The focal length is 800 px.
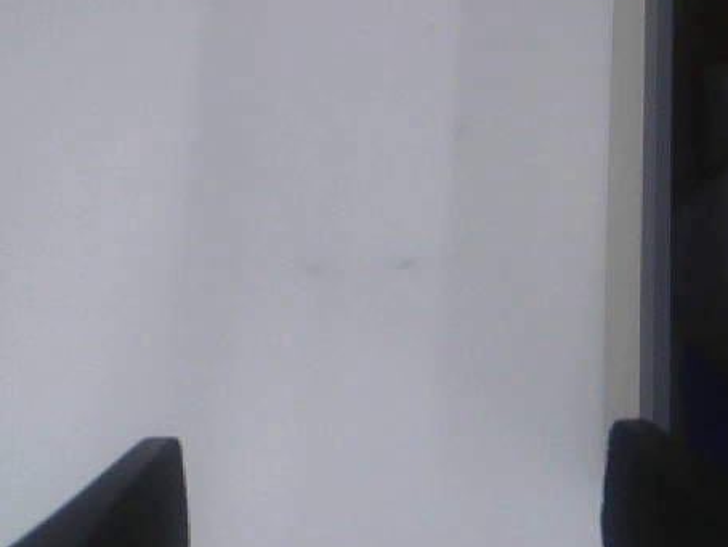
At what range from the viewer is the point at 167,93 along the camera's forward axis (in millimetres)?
480

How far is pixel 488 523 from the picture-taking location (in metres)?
0.410

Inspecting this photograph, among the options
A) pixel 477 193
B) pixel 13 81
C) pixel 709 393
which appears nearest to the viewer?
pixel 709 393

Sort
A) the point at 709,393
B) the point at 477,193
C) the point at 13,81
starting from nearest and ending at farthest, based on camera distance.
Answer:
the point at 709,393 < the point at 477,193 < the point at 13,81

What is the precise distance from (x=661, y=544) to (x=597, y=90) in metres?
0.377

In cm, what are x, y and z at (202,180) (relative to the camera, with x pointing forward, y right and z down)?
(46.7, -9.3, -5.4)

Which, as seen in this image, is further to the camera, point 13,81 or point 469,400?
point 13,81

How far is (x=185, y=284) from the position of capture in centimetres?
45.8

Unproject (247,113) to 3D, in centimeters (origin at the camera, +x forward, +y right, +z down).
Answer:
(47.0, -6.7, -9.3)

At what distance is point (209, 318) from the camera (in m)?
0.453

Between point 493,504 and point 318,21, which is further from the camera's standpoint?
point 318,21

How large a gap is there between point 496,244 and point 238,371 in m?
0.158

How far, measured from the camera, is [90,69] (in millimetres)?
490

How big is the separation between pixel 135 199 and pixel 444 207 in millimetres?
180

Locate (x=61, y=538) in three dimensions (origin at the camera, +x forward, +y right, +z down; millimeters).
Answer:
(89, -33, 29)

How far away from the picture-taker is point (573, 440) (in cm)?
41.0

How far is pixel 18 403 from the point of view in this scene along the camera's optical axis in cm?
46.2

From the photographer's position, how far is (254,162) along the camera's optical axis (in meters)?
0.464

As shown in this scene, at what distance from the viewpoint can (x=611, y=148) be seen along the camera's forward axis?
1.413 ft

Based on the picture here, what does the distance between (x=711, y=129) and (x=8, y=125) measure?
402 millimetres

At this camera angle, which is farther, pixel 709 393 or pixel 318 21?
pixel 318 21

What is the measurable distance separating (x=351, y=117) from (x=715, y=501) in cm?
38.8

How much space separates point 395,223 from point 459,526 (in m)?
0.165
